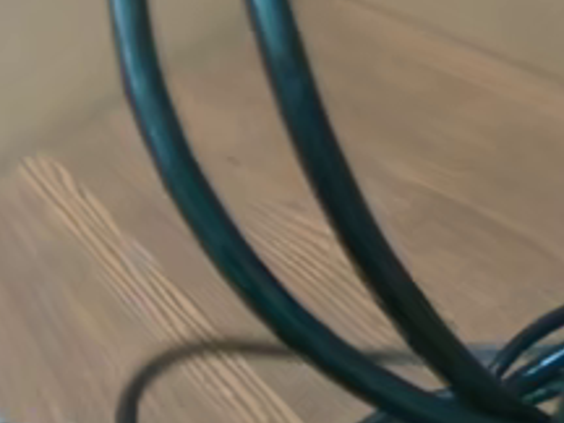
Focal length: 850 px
Depth to the spot at pixel 105,6, please.
Options: 11 centimetres | 91 centimetres | 22 centimetres | 45 centimetres
Answer: 91 centimetres
Give the depth of the spot at pixel 560,163 relative to the camera.
Options: 67 centimetres | 277 centimetres | 136 centimetres | 565 centimetres
Answer: 67 centimetres
Tell me which of the spot at pixel 142,254 and the spot at pixel 11,204 sits nearer to the lens.
Options: the spot at pixel 142,254 | the spot at pixel 11,204
Answer: the spot at pixel 142,254
